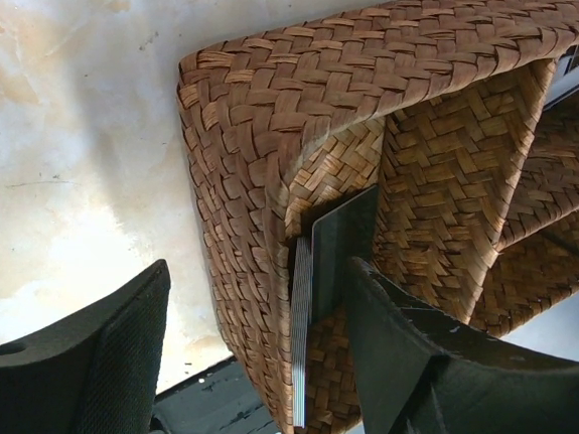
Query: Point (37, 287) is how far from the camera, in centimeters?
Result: approx. 18.0 cm
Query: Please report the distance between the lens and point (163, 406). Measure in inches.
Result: approx. 10.6 in
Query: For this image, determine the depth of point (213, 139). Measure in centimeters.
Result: approx. 14.5 cm
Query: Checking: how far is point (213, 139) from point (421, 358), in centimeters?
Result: approx. 9.7 cm
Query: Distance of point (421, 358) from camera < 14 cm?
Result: yes
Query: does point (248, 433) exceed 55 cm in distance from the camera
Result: no
